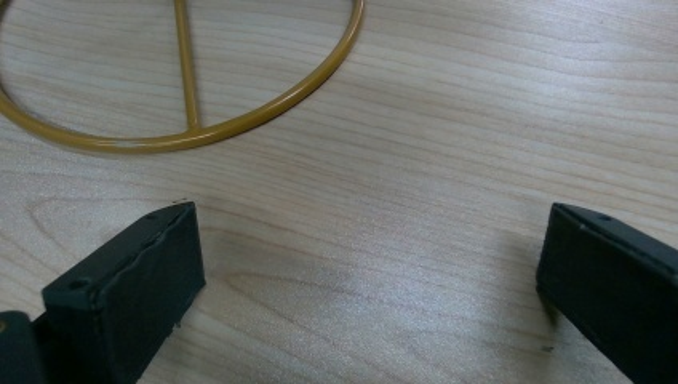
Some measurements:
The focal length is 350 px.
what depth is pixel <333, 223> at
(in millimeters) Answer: Depth: 99 millimeters.
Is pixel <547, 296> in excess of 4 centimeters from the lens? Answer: Yes
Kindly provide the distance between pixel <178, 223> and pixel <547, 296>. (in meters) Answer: I get 0.09 meters.
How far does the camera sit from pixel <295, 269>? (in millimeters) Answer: About 93 millimeters.
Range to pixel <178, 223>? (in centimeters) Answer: Somewhere near 7 centimeters.
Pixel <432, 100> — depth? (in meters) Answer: Roughly 0.12 meters.
